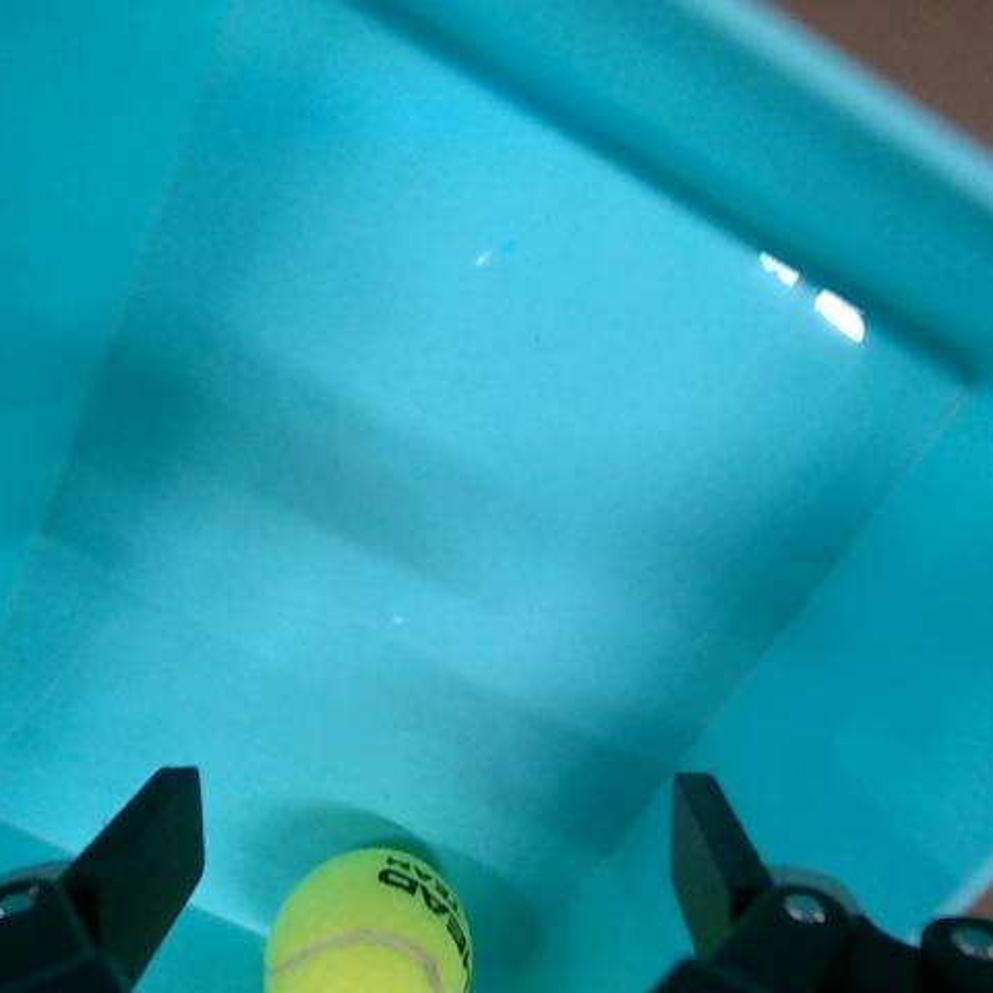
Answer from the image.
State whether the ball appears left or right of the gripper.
Left

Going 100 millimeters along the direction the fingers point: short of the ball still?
Nope

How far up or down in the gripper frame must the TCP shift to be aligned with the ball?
Down 74 millimeters

